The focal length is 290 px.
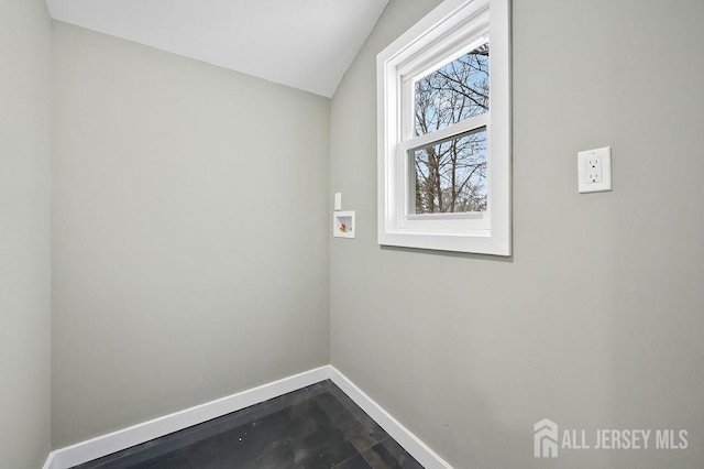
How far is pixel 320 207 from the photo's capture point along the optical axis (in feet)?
6.97

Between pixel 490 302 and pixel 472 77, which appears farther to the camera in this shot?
pixel 472 77

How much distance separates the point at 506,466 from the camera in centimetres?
108

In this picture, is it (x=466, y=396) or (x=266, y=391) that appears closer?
(x=466, y=396)

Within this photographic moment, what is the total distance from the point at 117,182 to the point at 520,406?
2061mm

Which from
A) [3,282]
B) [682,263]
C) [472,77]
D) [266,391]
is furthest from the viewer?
[266,391]

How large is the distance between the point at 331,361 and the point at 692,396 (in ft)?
6.07

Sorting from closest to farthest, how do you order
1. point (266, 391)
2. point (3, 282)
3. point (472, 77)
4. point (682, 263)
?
1. point (682, 263)
2. point (3, 282)
3. point (472, 77)
4. point (266, 391)

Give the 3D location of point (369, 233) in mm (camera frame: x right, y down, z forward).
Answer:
(105, -3, 1762)

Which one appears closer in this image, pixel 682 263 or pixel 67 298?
pixel 682 263

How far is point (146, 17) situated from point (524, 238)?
200 cm

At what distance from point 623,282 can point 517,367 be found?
0.45 m

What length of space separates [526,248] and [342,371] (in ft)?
5.08

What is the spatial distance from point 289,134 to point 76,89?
1077 millimetres

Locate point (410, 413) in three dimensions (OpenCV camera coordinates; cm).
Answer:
(30, 92, 148)

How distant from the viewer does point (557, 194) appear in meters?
0.93

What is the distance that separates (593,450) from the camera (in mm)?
872

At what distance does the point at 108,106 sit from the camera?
4.73 ft

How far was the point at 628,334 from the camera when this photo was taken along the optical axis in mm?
798

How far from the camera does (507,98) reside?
1.03 m

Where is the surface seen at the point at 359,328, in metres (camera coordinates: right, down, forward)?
(0.05, 0.61, 1.87)

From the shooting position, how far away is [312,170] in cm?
208

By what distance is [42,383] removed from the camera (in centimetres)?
125
